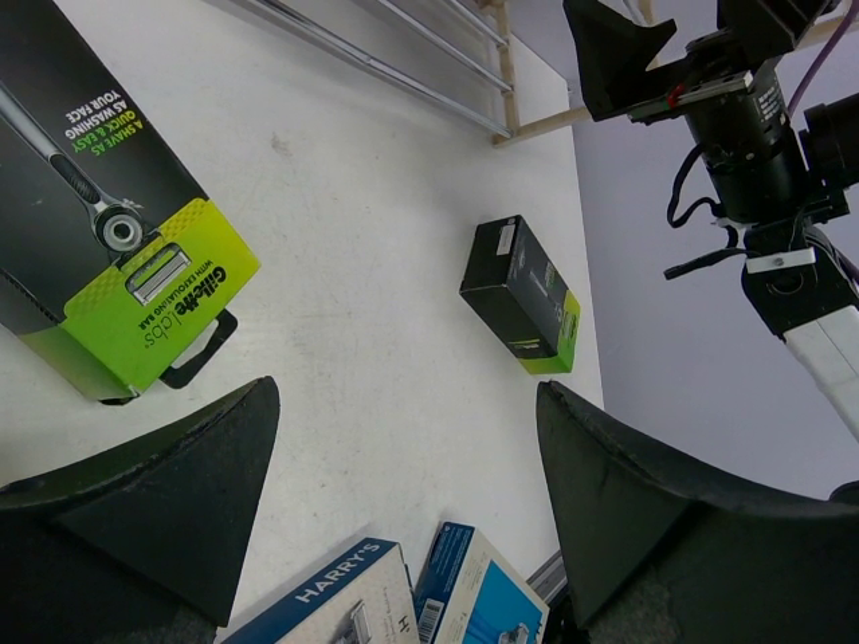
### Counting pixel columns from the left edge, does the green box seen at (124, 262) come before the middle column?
yes

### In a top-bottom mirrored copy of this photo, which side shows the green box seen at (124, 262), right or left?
left

